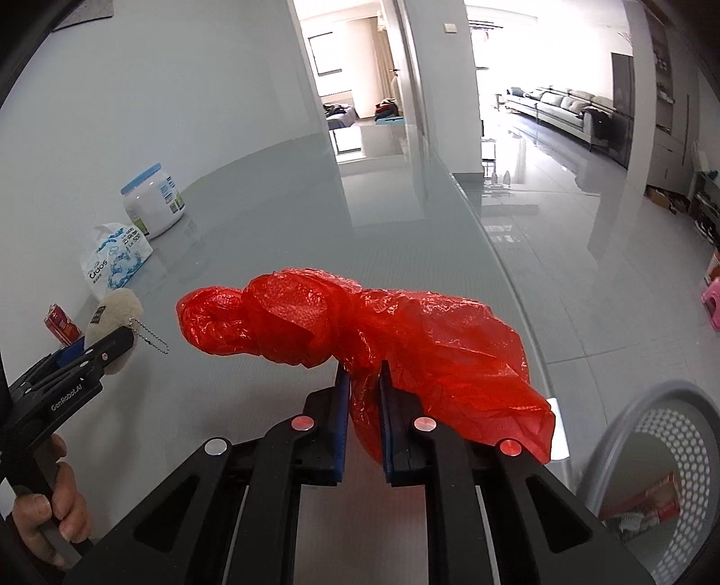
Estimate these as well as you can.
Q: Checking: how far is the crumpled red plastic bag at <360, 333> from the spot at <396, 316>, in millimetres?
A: 17
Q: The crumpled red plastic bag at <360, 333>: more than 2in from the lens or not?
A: yes
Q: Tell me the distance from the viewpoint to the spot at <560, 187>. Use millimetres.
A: 1804
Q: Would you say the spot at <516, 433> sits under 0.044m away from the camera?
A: no
